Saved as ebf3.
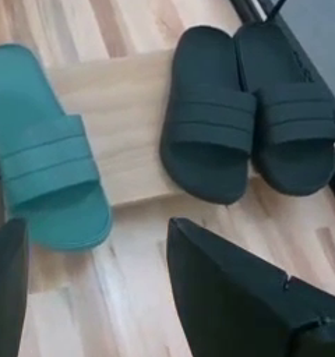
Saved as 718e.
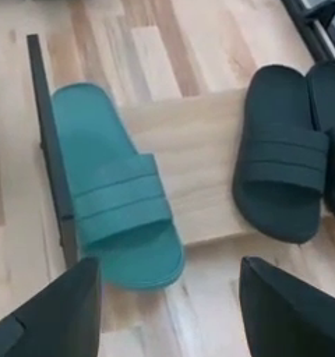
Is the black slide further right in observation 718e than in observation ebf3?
yes
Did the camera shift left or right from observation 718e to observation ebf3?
right
